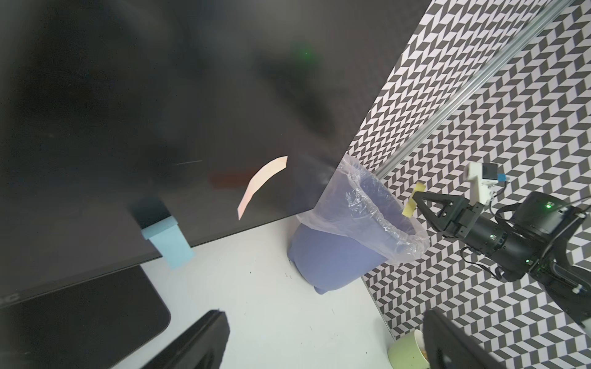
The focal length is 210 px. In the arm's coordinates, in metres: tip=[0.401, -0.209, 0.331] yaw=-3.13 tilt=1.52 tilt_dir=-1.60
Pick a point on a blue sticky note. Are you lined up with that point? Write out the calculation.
Blue sticky note: at (168, 243)
Where the gripper would land, going straight down: below the image
Offset right in the image ≈ -0.071 m
Offset up in the image ≈ 0.064 m
Image right, in the arm's axes = (cos(yaw), sin(yaw)) = (cos(-3.13), sin(-3.13)) = (-1.000, -0.012)
Image up, in the arm's axes = (-sin(yaw), cos(yaw)) = (0.012, -1.000)
Move = offset right × image right + offset up × image up = -0.071 × (-1.000, -0.012) + 0.064 × (0.012, -1.000) = (0.072, -0.063) m
Target = tip + move = (0.401, -0.209) + (0.072, -0.063) = (0.473, -0.272) m
Length of the move = √(0.072² + (-0.063)²) = 0.096 m
Lined up (within 0.02 m)? 0.096 ≥ 0.02, so no
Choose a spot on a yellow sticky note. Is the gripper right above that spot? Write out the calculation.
Yellow sticky note: at (413, 204)
Where the gripper would land, going straight down: below the image
Offset right in the image ≈ 0.238 m
Offset up in the image ≈ 0.280 m
Image right, in the arm's axes = (cos(yaw), sin(yaw)) = (cos(-3.13), sin(-3.13)) = (-1.000, -0.012)
Image up, in the arm's axes = (-sin(yaw), cos(yaw)) = (0.012, -1.000)
Move = offset right × image right + offset up × image up = 0.238 × (-1.000, -0.012) + 0.280 × (0.012, -1.000) = (-0.235, -0.283) m
Target = tip + move = (0.401, -0.209) + (-0.235, -0.283) = (0.166, -0.492) m
Length of the move = √((-0.235)² + (-0.283)²) = 0.368 m
Lined up (within 0.02 m)? 0.368 ≥ 0.02, so no
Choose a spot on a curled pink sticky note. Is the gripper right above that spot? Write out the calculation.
Curled pink sticky note: at (260, 183)
Where the gripper would land, going straight down: below the image
Offset right in the image ≈ -0.032 m
Offset up in the image ≈ 0.138 m
Image right, in the arm's axes = (cos(yaw), sin(yaw)) = (cos(-3.13), sin(-3.13)) = (-1.000, -0.012)
Image up, in the arm's axes = (-sin(yaw), cos(yaw)) = (0.012, -1.000)
Move = offset right × image right + offset up × image up = -0.032 × (-1.000, -0.012) + 0.138 × (0.012, -1.000) = (0.034, -0.138) m
Target = tip + move = (0.401, -0.209) + (0.034, -0.138) = (0.435, -0.347) m
Length of the move = √(0.034² + (-0.138)²) = 0.142 m
Lined up (within 0.02 m)? 0.142 ≥ 0.02, so no
